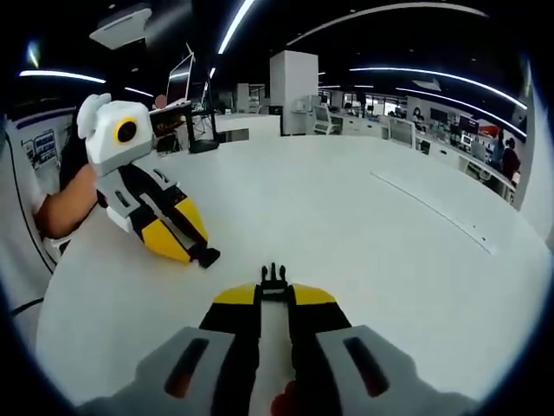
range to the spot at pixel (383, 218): 8.7 inches
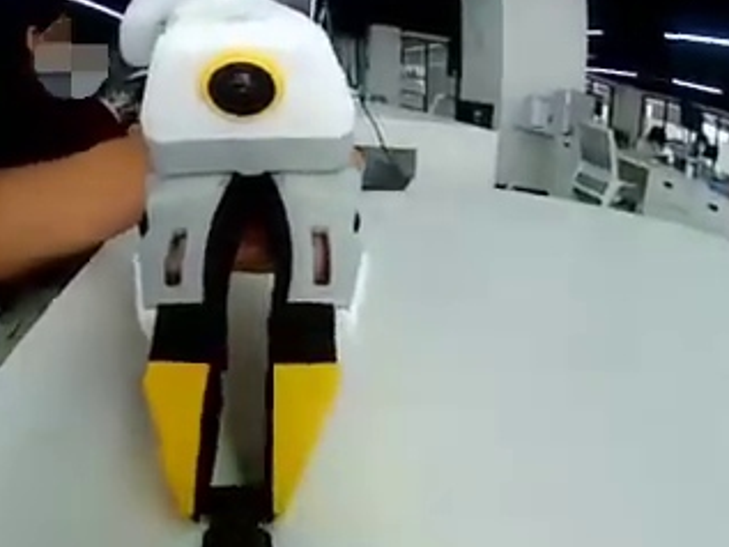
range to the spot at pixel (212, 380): 5.7 inches
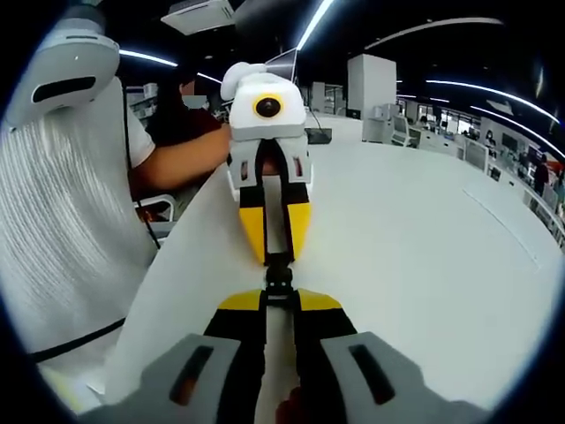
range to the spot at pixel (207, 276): 5.6 inches
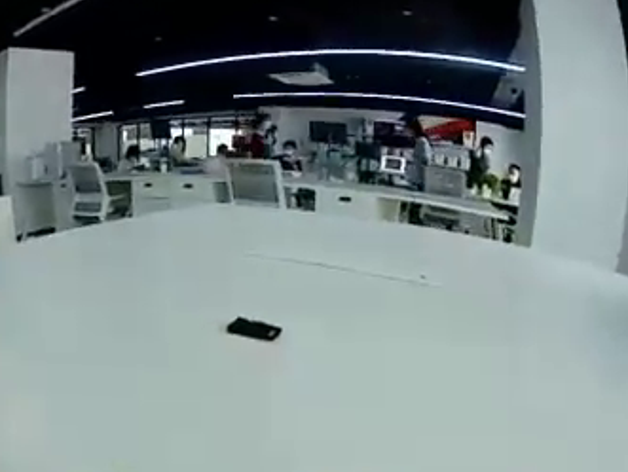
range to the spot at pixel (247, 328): 12.9 inches
